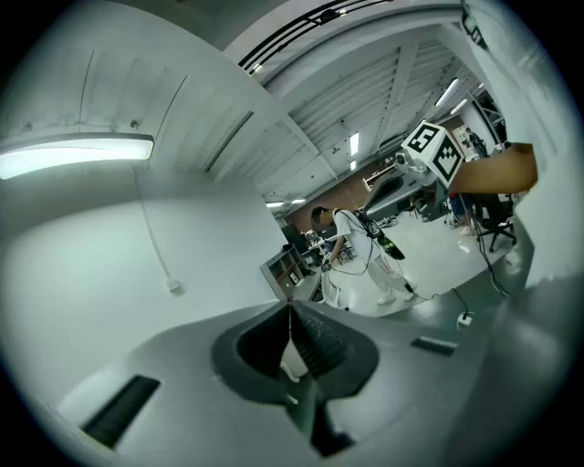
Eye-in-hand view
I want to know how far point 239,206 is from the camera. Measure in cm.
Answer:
196 cm
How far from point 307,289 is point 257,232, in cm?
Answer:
110 cm
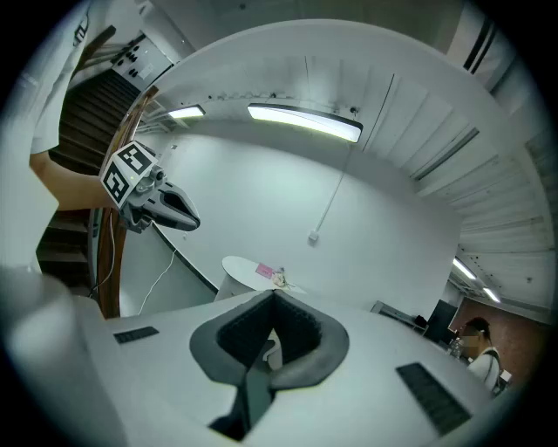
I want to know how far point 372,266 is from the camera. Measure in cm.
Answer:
120 cm
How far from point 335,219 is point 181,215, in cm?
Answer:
139 cm
